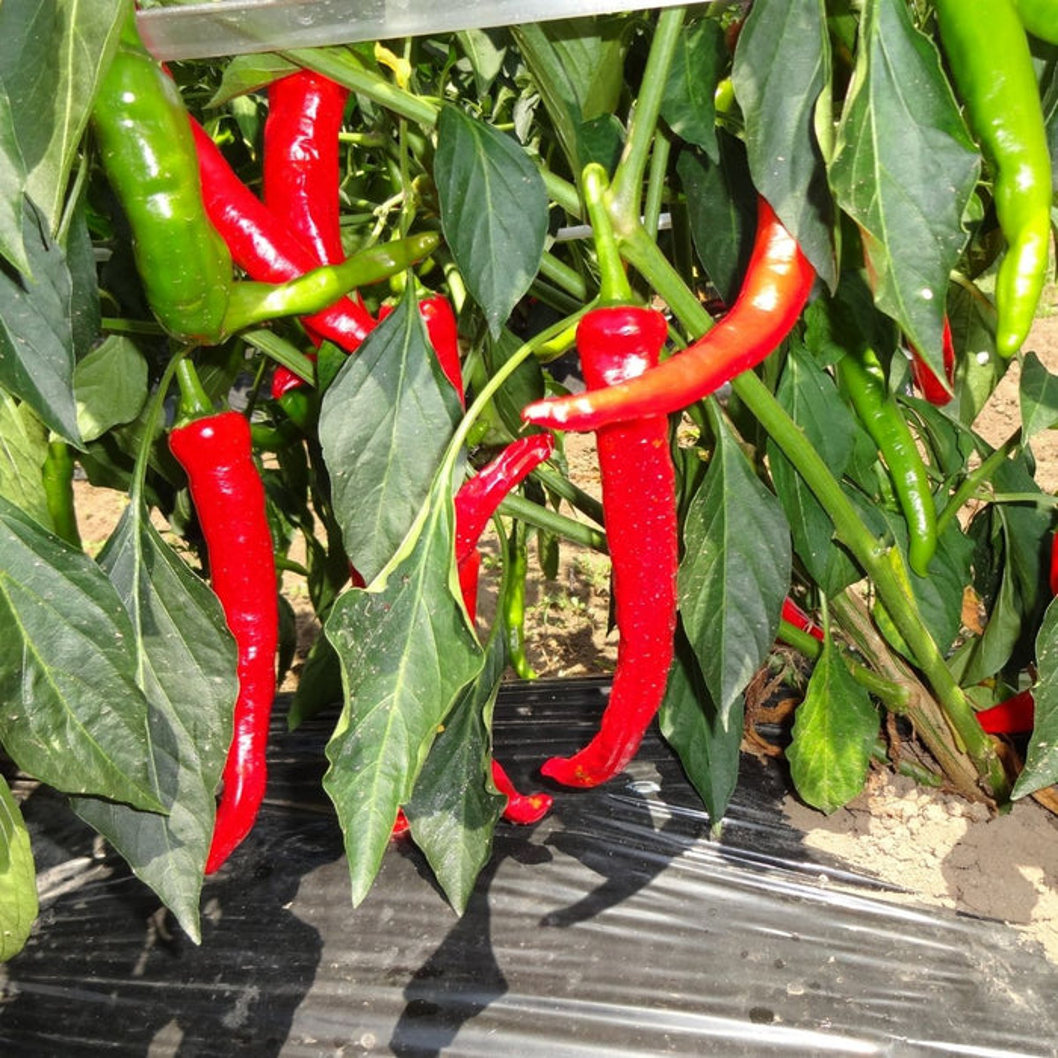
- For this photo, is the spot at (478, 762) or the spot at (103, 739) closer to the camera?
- The spot at (103, 739) is nearer the lens.
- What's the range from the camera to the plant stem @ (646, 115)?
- Maybe 44.0 centimetres.
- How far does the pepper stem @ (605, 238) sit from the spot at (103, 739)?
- Around 19.6 centimetres, point to point.
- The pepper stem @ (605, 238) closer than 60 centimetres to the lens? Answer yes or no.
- Yes
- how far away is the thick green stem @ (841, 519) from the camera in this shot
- Close to 53.9 centimetres.
